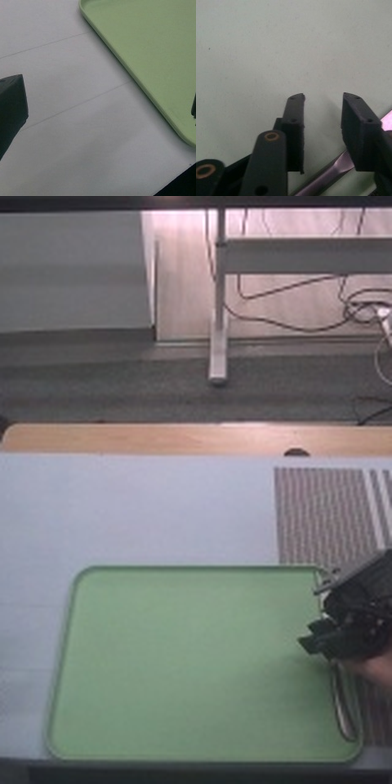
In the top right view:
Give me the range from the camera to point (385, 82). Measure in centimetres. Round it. 12 cm
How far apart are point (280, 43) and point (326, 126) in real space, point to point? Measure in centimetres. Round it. 8 cm
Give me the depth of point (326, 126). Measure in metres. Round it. 0.13 m
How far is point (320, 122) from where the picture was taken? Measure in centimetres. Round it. 13 cm
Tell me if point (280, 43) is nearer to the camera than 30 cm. Yes
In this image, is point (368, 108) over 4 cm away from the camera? Yes
